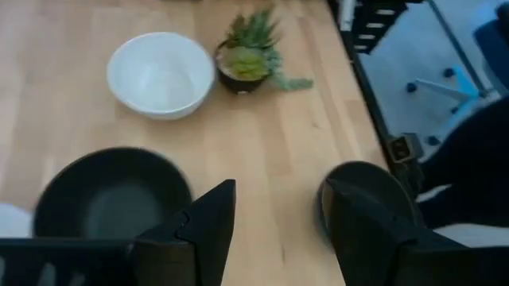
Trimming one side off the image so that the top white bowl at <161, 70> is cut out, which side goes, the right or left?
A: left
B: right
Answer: A
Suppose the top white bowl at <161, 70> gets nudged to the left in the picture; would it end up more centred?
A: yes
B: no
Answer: B
